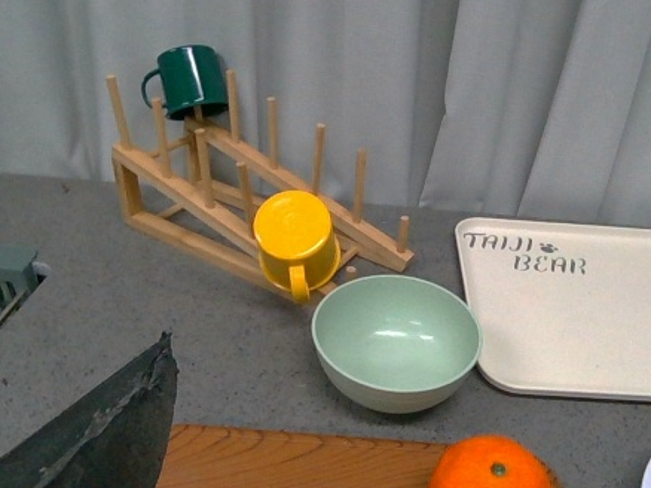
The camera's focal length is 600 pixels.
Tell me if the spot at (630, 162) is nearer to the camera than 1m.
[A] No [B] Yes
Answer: B
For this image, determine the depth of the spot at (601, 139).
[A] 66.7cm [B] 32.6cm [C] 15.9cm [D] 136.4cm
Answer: A
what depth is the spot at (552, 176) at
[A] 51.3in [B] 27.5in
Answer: B
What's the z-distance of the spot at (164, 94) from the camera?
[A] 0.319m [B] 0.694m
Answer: B
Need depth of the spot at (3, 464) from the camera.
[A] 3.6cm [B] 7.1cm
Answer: B
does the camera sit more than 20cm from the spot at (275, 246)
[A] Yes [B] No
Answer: A
